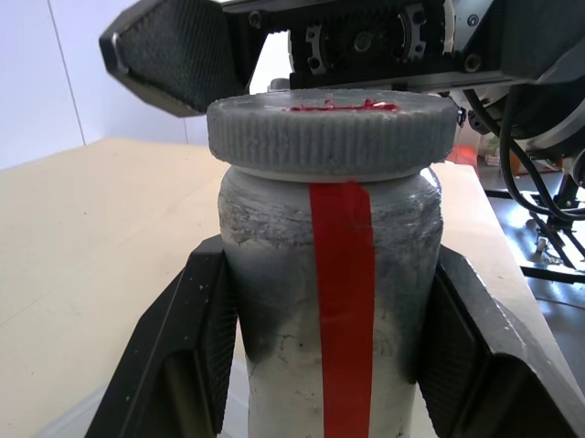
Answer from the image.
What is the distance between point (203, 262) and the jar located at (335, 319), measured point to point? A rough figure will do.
I'd say 30 mm.

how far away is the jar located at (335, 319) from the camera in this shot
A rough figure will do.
Roughly 66 mm from the viewpoint.

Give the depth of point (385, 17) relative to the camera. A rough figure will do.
About 112 mm from the camera.

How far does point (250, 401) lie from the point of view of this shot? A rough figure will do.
Estimated at 90 mm.

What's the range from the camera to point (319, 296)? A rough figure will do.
That's 65 mm.

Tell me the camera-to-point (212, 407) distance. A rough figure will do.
67 mm or so.

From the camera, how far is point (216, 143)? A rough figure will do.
Point (216, 143) sits about 66 mm away.

